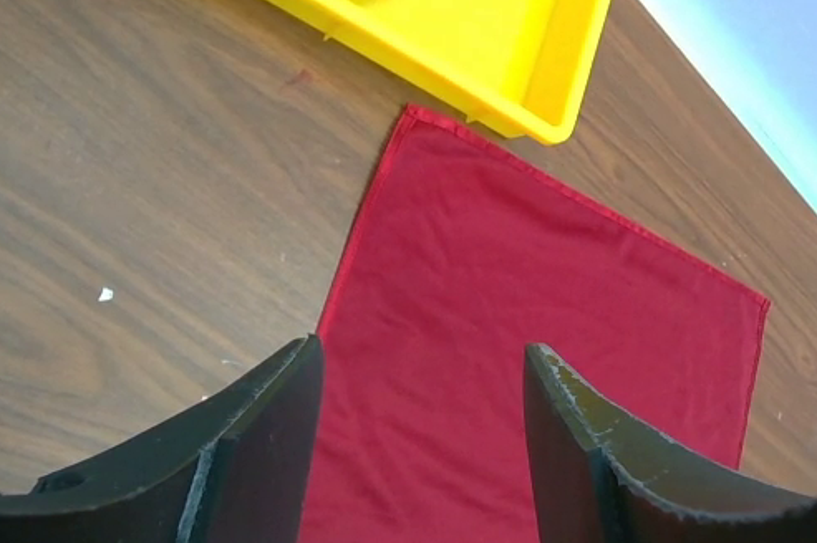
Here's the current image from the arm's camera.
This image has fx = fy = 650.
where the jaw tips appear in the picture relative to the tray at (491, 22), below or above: Below
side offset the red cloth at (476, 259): Right by 2.6 cm
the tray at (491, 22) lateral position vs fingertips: Right by 4.0 cm
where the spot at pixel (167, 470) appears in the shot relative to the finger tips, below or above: Below
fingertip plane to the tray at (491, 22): 41.3 cm
